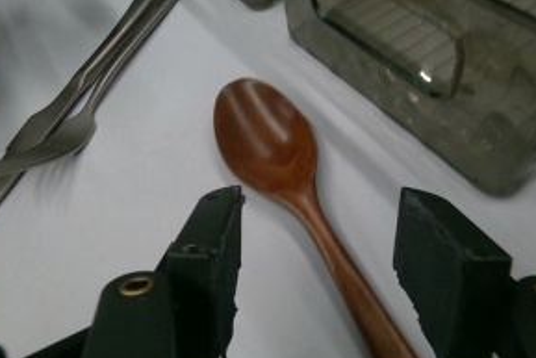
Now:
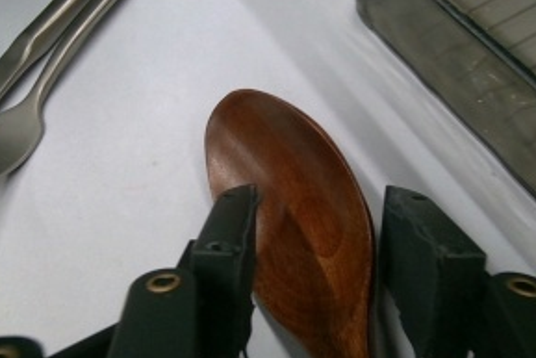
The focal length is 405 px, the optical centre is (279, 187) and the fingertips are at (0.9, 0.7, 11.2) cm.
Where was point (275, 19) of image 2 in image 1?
[239, 48]
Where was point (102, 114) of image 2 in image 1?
[133, 113]
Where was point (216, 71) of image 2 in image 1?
[204, 83]
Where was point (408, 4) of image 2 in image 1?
[314, 27]
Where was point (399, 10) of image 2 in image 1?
[312, 32]
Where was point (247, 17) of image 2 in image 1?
[221, 49]
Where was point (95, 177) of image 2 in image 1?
[132, 147]
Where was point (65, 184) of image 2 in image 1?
[113, 154]
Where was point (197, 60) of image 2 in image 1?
[191, 77]
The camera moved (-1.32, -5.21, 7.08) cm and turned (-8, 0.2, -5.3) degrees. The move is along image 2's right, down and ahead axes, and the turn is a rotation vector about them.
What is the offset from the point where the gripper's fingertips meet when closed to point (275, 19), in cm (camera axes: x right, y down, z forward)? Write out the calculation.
In image 1: (239, 48)
Lens distortion: small
Without the rotation = (239, 48) rotated by (8, -0.2, 5.3) degrees = (252, -22)
Parallax in y = -22 − 19 = -41 px
Pixels from centre = -22 − 187 = -209 px
Depth = (focal length × move down − pixels from centre × move ahead) / parallax = (405 × (-5.21) − (-209) × 7.08) / (-41) = (-2110.05 − (-1479.72)) / (-41) = -630.33 / (-41) = 15.4 cm
Right of the camera = (x − centre x) × depth / focal length = (275 − 279) × 15.4 / 405 = -0.2 cm
Down from the camera = (y − centre y) × depth / focal length = (19 − 187) × 15.4 / 405 = -6.4 cm
Offset = (right, down, depth) − fingertips = (-0.2, -6.4, 15.4) − (0.9, 0.7, 11.2) = (-1.1, -7.1, 4.2) cm
Would closing now pinch that exact spot? no
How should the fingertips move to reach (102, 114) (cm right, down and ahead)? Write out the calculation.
In image 1: (133, 113)
Lens distortion: small
Without the rotation = (133, 113) rotated by (8, -0.2, 5.3) degrees = (136, 39)
Parallax in y = 39 − 114 = -75 px
Pixels from centre = 39 − 187 = -148 px
Depth = (focal length × move down − pixels from centre × move ahead) / parallax = (405 × (-5.21) − (-148) × 7.08) / (-75) = (-2110.05 − (-1047.84)) / (-75) = -1062.21 / (-75) = 14.2 cm
Right of the camera = (x − centre x) × depth / focal length = (102 − 279) × 14.2 / 405 = -6.2 cm
Down from the camera = (y − centre y) × depth / focal length = (114 − 187) × 14.2 / 405 = -2.6 cm
Offset = (right, down, depth) − fingertips = (-6.2, -2.6, 14.2) − (0.9, 0.7, 11.2) = (-7.1, -3.3, 3.0) cm
Would closing now pinch that exact spot? no
